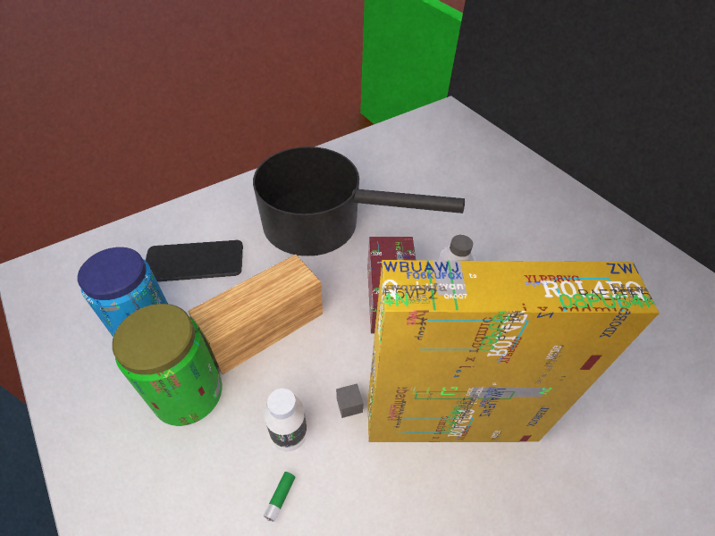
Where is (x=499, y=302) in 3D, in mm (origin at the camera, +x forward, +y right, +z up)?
(355, 109, -27)

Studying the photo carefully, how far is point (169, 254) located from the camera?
74.2 centimetres

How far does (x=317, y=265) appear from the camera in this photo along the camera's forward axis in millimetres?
745

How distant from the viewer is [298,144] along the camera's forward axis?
86.27 inches

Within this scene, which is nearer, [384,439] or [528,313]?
[528,313]

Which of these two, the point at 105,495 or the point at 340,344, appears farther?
the point at 340,344

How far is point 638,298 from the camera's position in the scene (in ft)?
1.183

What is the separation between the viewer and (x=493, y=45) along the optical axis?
92.9 centimetres

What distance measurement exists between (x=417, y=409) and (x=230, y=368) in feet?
0.882

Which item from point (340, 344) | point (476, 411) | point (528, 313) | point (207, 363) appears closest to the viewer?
point (528, 313)

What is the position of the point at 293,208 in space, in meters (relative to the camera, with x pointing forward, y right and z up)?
(0.823, -0.114, 0.106)

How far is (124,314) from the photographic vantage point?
568mm

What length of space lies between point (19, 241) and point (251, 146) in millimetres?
1012

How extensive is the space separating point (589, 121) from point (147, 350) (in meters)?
0.804

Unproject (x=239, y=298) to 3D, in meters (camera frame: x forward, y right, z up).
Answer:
(0.600, -0.153, -0.040)

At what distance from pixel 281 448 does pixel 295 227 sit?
0.318m

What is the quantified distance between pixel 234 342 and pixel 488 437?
0.335m

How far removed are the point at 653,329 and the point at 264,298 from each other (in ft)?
1.866

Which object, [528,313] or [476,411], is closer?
[528,313]

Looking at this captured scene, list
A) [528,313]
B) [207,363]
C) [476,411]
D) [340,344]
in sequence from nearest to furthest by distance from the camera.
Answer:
[528,313] < [476,411] < [207,363] < [340,344]

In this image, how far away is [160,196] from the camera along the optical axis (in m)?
1.931

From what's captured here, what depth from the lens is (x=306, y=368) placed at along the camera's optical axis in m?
0.627

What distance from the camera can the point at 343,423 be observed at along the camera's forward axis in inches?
22.82
